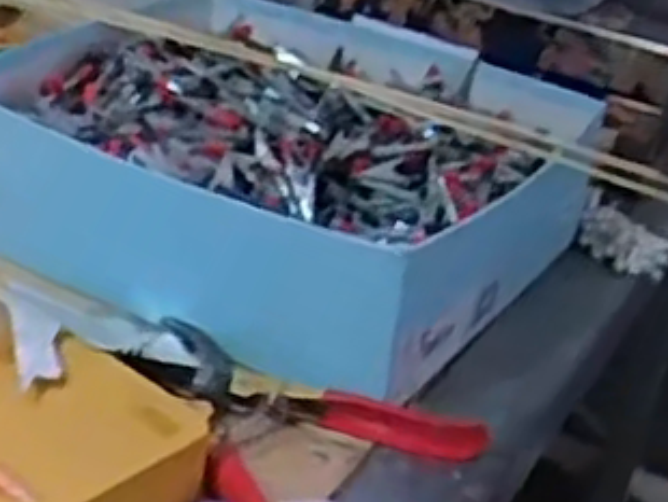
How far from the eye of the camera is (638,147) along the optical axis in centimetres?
95.7

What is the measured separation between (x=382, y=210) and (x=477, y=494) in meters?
0.21

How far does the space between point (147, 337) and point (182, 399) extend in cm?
8.8

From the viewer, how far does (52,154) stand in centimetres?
66.5

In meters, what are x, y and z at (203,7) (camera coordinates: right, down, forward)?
(-0.097, -0.180, 0.922)

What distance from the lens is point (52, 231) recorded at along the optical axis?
695 millimetres

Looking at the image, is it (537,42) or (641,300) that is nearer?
(641,300)

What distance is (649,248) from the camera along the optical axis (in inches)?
32.52

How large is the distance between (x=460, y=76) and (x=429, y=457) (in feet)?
1.00

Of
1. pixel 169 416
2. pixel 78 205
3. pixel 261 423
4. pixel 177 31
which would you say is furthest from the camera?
pixel 177 31

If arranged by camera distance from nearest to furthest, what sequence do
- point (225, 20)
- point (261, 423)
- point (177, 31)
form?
point (261, 423)
point (177, 31)
point (225, 20)

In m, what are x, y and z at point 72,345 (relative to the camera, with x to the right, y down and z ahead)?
(-0.123, 0.045, 0.581)

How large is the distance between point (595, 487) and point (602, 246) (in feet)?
1.49

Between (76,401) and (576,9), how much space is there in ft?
1.86

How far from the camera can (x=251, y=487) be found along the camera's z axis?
1.806 feet

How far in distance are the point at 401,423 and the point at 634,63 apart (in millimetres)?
425

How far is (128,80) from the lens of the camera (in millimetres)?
759

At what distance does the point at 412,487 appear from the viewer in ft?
1.96

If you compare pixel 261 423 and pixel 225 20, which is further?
pixel 225 20

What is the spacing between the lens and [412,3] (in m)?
1.01

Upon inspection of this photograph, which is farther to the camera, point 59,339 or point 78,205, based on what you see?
point 78,205

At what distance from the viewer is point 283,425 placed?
24.10 inches

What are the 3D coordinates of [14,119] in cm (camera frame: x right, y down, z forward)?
(-17.2, -7.1, 66.5)
